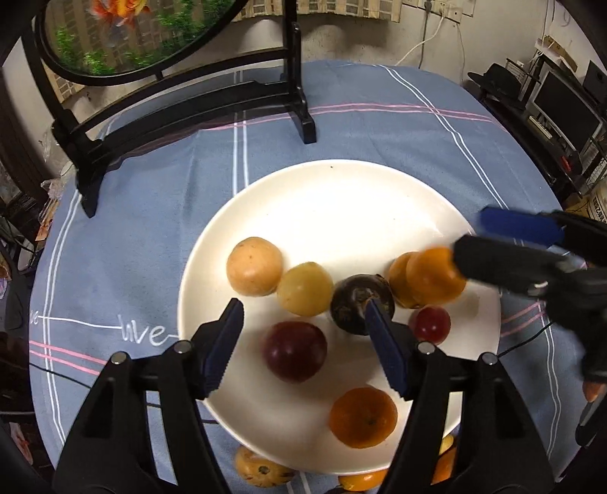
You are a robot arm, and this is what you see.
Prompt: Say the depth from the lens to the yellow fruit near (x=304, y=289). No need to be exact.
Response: That's 15 centimetres.

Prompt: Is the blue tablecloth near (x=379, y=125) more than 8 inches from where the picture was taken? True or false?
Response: true

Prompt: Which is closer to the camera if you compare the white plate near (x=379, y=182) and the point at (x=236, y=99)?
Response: The white plate near (x=379, y=182) is closest.

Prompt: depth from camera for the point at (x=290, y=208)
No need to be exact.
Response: Maybe 21 centimetres.

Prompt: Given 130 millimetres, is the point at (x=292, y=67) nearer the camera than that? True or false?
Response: false

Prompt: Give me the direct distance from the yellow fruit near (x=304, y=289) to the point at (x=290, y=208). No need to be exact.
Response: 8 centimetres

